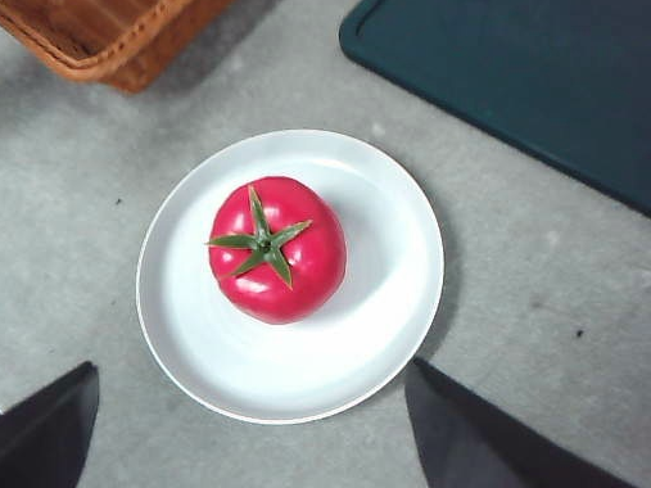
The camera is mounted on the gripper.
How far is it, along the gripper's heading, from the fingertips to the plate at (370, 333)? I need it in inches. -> 7.1 inches ahead.
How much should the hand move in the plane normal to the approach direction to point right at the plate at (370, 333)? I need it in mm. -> Move 66 millimetres right and 95 millimetres down.
